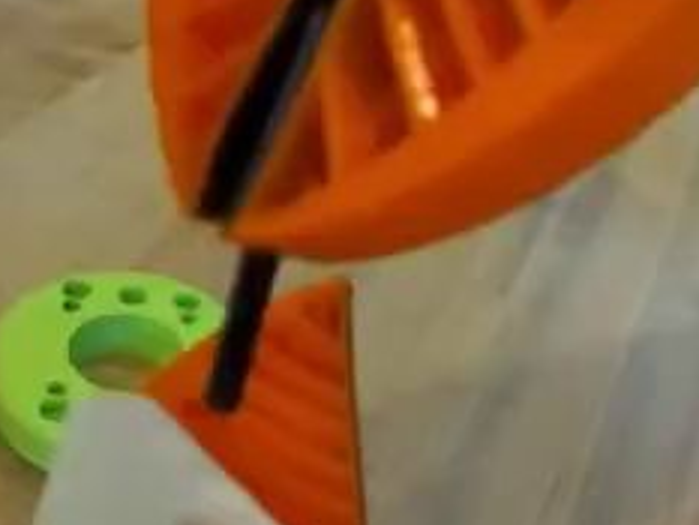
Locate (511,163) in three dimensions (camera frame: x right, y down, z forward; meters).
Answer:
(0.019, -0.012, 0.128)

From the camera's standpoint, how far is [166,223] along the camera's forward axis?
0.455 metres

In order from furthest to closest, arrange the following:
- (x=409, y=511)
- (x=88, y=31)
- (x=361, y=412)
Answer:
1. (x=88, y=31)
2. (x=361, y=412)
3. (x=409, y=511)

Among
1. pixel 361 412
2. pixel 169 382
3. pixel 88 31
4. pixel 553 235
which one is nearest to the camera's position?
pixel 169 382

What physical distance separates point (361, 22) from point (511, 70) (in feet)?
0.079

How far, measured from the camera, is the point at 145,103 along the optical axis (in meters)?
0.525

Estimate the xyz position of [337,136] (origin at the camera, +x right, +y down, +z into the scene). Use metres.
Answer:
(-0.001, -0.016, 0.136)

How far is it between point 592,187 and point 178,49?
42.7 cm

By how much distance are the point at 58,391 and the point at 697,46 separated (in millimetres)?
270

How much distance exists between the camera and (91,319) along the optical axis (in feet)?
1.226

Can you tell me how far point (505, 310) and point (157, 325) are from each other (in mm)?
153

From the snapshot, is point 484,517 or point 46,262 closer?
point 484,517

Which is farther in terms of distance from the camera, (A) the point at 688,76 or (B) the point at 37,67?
(B) the point at 37,67

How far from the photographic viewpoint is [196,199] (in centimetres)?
15.2

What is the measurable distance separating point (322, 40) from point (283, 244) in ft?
0.087

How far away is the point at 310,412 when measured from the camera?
16.6 centimetres

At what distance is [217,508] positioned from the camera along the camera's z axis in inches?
5.23

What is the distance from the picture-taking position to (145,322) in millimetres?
380

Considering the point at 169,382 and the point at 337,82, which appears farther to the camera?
the point at 169,382

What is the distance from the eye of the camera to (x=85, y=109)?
20.07 inches

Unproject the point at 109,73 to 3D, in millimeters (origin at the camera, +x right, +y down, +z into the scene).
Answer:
(-118, -93, 541)

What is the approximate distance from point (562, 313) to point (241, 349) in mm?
320

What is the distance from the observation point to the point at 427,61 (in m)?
0.133
